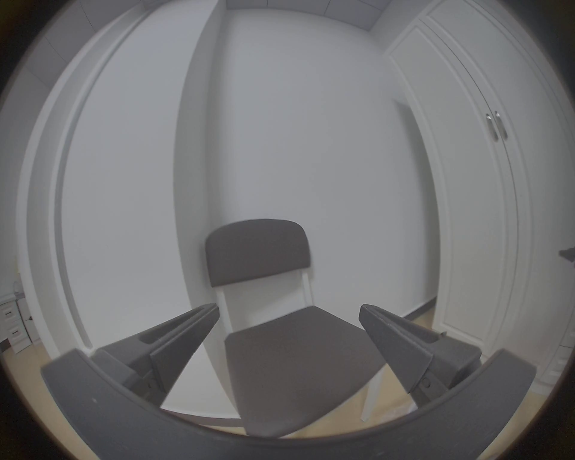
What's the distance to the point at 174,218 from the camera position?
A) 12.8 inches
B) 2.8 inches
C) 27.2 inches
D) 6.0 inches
A
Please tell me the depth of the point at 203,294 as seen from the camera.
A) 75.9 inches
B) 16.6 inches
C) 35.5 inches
B
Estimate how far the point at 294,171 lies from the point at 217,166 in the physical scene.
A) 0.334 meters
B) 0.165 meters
A
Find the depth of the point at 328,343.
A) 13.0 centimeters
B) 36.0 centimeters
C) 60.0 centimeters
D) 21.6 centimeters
B
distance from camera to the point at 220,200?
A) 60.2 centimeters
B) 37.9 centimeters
A
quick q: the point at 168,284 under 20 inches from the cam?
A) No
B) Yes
B
